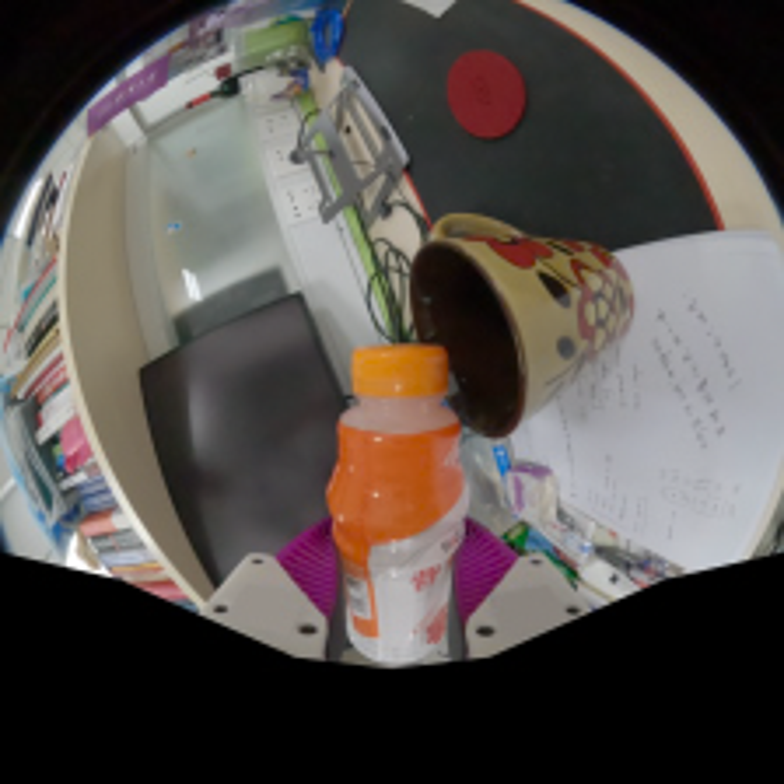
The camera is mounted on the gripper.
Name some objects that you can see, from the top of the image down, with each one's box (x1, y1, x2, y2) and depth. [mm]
1. floral ceramic mug: [410, 214, 634, 438]; 86 mm
2. black monitor: [140, 294, 346, 584]; 397 mm

